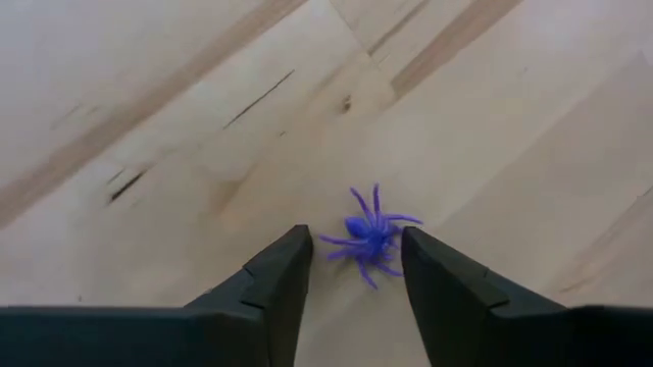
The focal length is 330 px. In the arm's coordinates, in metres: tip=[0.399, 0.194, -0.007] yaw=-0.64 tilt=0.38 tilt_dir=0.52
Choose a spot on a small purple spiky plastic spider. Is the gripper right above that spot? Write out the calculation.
Small purple spiky plastic spider: pixel (367, 234)
Spot straight below the gripper: (359, 243)
Gap right in the picture ≈ 0.003 m
Gap up in the picture ≈ 0.003 m
Picture right, in the arm's axes = (cos(yaw), sin(yaw)) = (cos(-0.64), sin(-0.64)) = (0.802, -0.597)
Picture up, in the arm's axes = (-sin(yaw), cos(yaw)) = (0.597, 0.802)
Move = gap right · picture right + gap up · picture up = 0.003 · (0.802, -0.597) + 0.003 · (0.597, 0.802) = (0.004, 0.001) m
Target = tip + move = (0.399, 0.194) + (0.004, 0.001) = (0.403, 0.195) m
Distance to move = √(0.004² + 0.001²) = 0.004 m
Lined up (within 0.02 m)? 0.004 < 0.02, so yes
